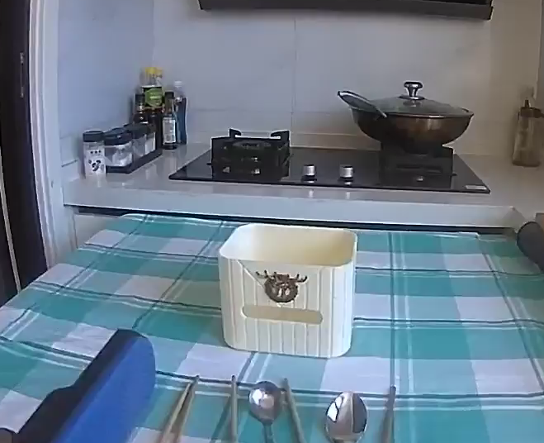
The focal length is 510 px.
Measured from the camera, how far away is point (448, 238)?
969mm

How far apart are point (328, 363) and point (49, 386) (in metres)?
0.339

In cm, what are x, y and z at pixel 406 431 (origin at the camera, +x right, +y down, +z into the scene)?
(12.8, 21.5, 47.0)

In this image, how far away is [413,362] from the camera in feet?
1.926

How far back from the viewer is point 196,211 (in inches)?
43.43

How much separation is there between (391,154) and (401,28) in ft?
1.591

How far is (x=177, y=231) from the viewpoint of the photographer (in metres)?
1.033

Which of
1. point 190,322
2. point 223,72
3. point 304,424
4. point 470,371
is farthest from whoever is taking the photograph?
point 223,72

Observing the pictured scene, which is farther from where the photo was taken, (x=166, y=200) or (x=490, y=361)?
(x=166, y=200)

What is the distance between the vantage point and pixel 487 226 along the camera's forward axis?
3.278ft

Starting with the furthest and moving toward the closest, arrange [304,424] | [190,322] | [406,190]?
[406,190], [190,322], [304,424]

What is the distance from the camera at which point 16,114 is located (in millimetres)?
1043

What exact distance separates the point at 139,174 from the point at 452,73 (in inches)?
38.61

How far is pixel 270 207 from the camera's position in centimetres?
107.1

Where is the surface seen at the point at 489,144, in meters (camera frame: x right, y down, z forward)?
(0.693, -0.244, 1.503)

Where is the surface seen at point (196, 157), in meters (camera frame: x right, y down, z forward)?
(-0.221, -0.181, 1.448)

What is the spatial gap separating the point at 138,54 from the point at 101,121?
304 millimetres

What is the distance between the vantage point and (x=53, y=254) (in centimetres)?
114.5

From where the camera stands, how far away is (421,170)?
1.214 meters

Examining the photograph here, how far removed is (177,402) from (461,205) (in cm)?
72.5

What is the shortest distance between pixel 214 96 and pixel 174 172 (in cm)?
43.5

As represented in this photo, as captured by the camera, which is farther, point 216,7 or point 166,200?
point 216,7

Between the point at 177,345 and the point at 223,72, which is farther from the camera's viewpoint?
the point at 223,72
